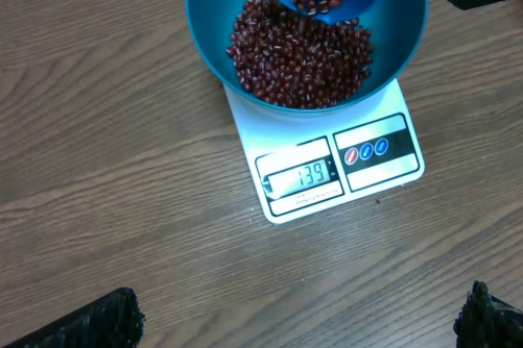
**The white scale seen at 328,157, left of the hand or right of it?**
Right.

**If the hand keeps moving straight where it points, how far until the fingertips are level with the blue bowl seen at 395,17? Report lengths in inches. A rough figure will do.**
9 in.

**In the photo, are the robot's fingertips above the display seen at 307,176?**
No.

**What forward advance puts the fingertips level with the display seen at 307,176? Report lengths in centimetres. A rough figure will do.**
21 cm.

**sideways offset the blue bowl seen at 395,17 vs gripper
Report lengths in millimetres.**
72 mm right.

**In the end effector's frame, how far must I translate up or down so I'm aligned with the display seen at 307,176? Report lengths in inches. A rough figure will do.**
2 in down.

